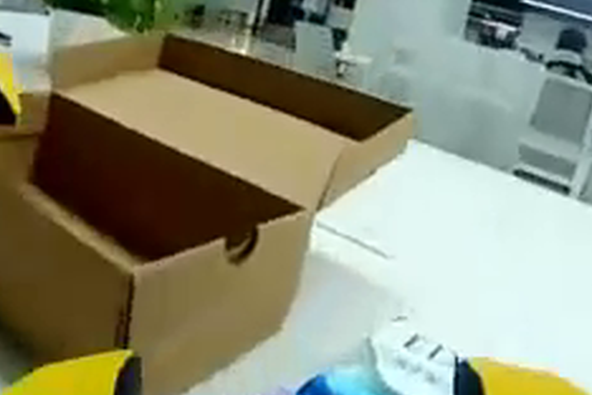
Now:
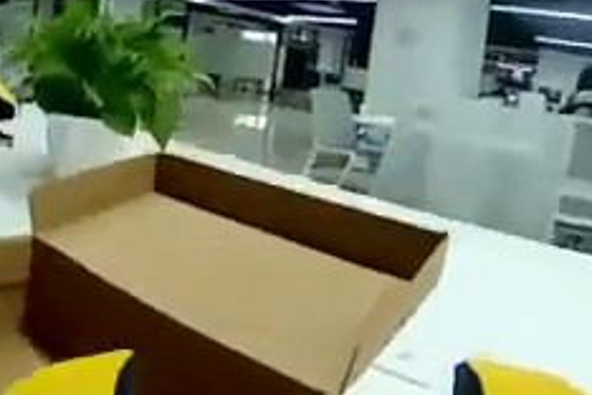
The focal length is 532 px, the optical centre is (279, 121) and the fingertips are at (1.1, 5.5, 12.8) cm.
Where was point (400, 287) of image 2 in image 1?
[364, 147]
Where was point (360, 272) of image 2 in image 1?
[332, 136]
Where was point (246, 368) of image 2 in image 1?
[237, 188]
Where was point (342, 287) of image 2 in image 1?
[317, 142]
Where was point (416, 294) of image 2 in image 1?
[380, 156]
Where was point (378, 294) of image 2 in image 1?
[345, 149]
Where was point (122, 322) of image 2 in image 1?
[131, 158]
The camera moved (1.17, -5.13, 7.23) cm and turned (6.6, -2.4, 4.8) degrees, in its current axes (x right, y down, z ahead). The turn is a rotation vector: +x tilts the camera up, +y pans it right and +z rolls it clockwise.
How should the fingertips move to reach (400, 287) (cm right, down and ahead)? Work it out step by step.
Same point in image 1: (364, 147)
Lens distortion: too large to triangulate
Estimated depth ≈ 28.9 cm
Right of the camera ≈ 7.0 cm
Down from the camera ≈ 9.5 cm
From the fingertips = (right, down, depth) - fingertips = (7.0, 9.5, 28.9) - (1.1, 5.5, 12.8) = (5.9, 4.0, 16.1) cm
Would the fingertips close on that exact spot? no
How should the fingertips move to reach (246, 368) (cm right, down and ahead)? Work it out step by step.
Same point in image 1: (237, 188)
Lens distortion: too large to triangulate
Estimated depth ≈ 27.4 cm
Right of the camera ≈ -1.8 cm
Down from the camera ≈ 13.8 cm
From the fingertips = (right, down, depth) - fingertips = (-1.8, 13.8, 27.4) - (1.1, 5.5, 12.8) = (-2.9, 8.3, 14.6) cm
Would the fingertips close on that exact spot? no
